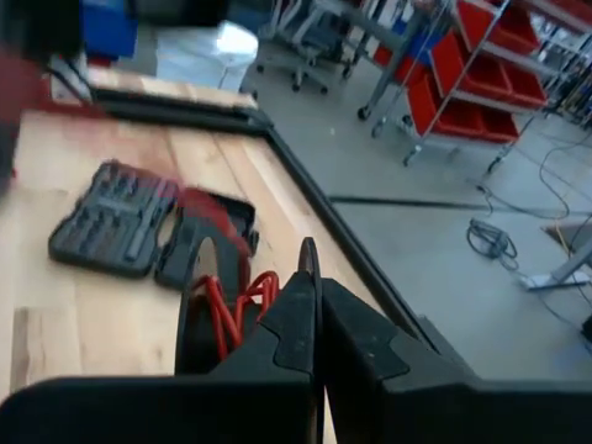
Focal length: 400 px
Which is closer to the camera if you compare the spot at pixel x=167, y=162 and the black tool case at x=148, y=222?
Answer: black tool case at x=148, y=222
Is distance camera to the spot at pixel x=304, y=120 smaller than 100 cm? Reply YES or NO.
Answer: NO
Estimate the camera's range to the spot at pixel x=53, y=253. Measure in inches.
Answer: 13.4
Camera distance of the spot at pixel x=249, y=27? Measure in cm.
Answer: 244.1
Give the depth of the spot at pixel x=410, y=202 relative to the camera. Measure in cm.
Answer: 259.3
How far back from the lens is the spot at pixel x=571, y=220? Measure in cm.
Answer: 345.7
